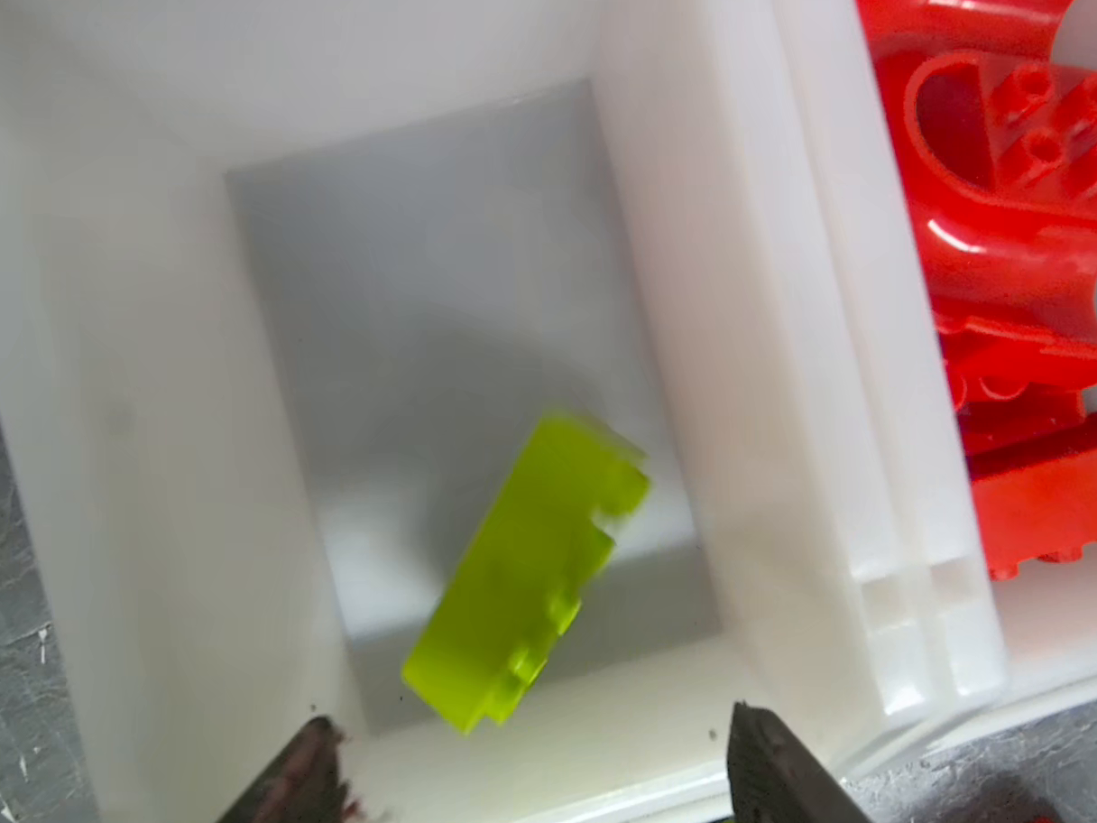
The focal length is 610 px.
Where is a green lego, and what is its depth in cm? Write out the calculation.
Position in the image: (539, 552)
Edge pixels: (470, 545), (579, 607)
Size in pixels = √((579 - 470)² + (607 - 545)²) = 125 px
Actual size ≈ 2.6 cm
Depth = focal length · actual size / size in pixels = 610 · 2.6 / 125 = 12.7 cm
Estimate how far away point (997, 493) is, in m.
0.133
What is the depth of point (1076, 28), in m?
0.146
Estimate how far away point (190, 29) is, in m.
0.103
